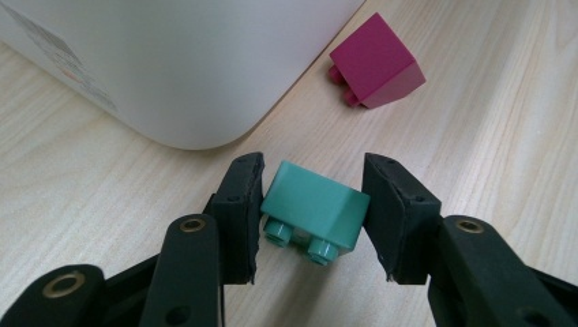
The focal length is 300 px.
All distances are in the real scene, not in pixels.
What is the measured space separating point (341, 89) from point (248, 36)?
8.4 centimetres

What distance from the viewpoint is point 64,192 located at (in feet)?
0.396

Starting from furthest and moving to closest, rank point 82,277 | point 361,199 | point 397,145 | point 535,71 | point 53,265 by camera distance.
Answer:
point 535,71 → point 397,145 → point 53,265 → point 361,199 → point 82,277

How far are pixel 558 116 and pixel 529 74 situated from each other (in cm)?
3.0

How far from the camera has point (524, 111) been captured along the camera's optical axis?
159 mm

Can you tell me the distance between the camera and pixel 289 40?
0.347 feet

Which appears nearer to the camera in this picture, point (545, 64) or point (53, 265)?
point (53, 265)

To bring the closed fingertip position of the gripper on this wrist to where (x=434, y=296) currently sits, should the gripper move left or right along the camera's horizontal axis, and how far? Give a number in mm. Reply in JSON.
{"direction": "right", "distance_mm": 24}

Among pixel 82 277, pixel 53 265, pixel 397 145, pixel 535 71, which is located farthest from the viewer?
pixel 535 71

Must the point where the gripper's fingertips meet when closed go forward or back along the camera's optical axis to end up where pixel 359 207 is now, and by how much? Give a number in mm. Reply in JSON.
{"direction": "back", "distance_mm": 27}

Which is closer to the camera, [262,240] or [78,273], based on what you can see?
[78,273]

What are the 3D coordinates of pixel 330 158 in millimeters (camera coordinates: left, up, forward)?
(-19, 2, 137)

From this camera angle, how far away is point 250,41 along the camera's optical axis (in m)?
0.082

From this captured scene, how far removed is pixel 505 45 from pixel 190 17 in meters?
0.196

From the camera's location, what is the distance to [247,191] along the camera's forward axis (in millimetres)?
77

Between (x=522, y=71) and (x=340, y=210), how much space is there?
16.4 centimetres

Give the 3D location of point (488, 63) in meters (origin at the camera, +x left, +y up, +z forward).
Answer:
(-0.117, 0.059, 0.172)

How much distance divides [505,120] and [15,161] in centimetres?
23.3

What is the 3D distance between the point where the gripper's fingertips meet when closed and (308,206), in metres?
0.029

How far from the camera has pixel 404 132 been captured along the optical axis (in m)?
0.147

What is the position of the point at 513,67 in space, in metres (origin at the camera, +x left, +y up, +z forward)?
(-0.132, 0.057, 0.172)

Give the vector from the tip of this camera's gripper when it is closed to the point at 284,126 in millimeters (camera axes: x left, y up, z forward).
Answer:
(12, 26, 29)

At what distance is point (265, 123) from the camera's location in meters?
0.142

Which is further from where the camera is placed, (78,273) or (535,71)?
(535,71)

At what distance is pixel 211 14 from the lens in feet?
0.212

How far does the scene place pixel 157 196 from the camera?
0.123 meters

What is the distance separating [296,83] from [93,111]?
0.098 meters
